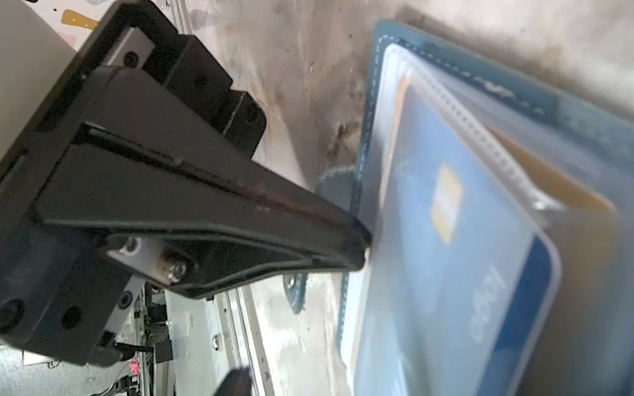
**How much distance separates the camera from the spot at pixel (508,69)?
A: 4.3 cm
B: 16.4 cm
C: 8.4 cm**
C

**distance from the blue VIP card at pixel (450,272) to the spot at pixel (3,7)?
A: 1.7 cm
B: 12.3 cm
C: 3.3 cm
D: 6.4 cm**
B

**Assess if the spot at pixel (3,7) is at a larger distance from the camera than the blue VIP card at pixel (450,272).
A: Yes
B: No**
A

